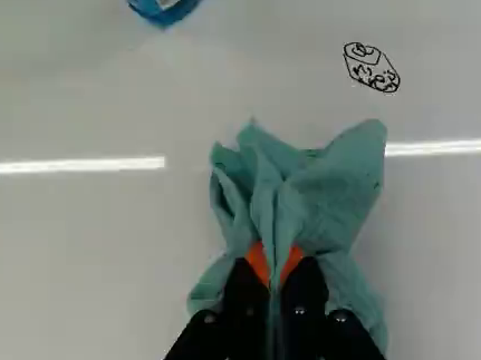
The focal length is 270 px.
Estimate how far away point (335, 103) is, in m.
0.29
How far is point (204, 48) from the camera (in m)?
0.31
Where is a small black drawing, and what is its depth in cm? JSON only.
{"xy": [372, 68], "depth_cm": 29.3}
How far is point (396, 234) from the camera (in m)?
0.25
